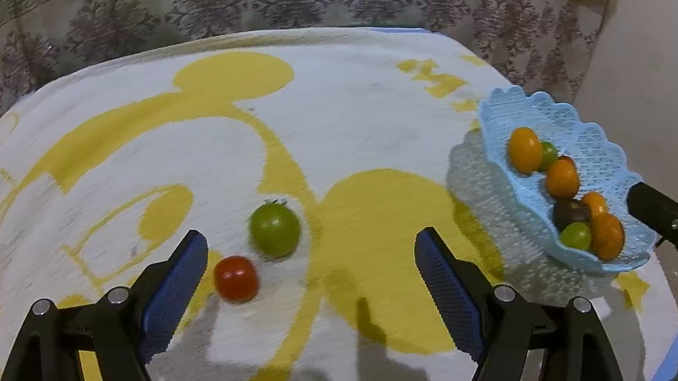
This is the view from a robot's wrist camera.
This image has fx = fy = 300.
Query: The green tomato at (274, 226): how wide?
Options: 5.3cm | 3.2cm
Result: 3.2cm
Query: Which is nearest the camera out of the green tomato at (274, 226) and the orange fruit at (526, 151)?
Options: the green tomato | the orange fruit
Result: the green tomato
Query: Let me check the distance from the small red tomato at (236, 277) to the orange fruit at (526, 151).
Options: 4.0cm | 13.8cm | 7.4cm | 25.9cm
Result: 25.9cm
